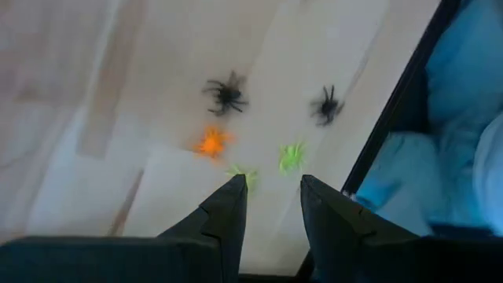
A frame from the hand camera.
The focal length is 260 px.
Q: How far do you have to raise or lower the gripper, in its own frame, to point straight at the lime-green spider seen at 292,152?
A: 31 millimeters down
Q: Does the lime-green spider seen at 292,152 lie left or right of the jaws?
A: right
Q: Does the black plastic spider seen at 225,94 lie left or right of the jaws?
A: left
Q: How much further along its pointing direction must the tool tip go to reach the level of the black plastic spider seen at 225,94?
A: 94 millimeters
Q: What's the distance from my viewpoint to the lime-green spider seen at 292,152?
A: 231 millimeters
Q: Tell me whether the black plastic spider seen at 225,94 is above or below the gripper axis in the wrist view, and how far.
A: 25 millimeters up
